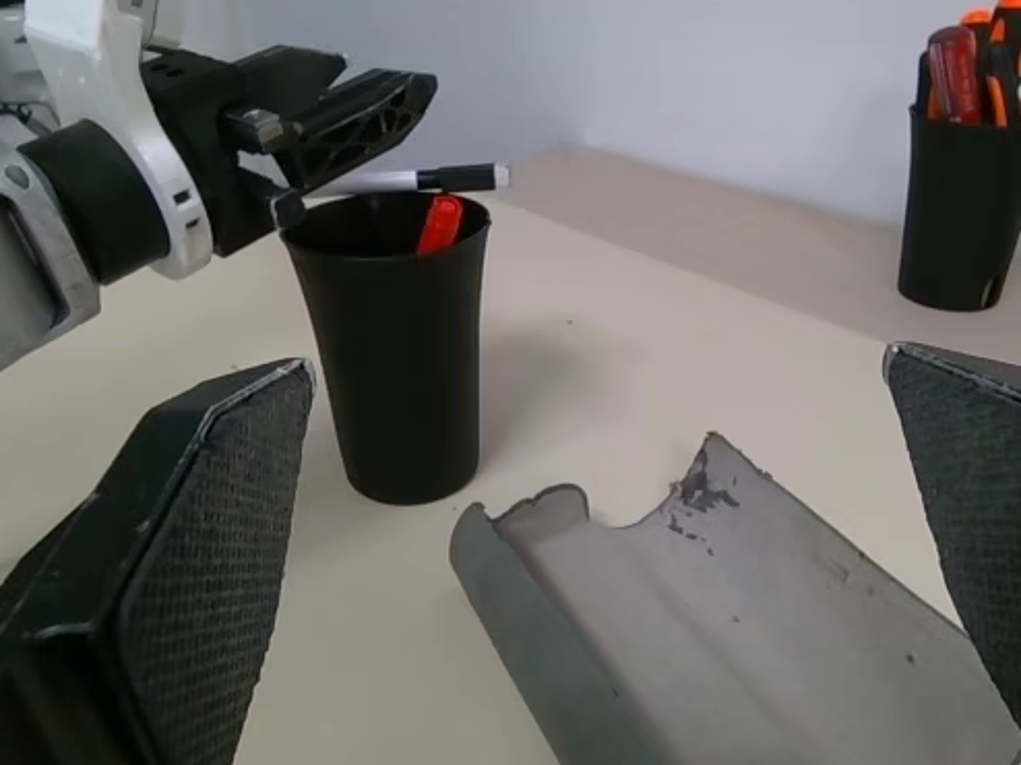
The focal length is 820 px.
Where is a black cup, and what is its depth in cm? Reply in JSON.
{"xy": [352, 236], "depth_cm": 32.7}
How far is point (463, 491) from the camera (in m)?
0.335
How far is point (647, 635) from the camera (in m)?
0.260
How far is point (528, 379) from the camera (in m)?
0.419
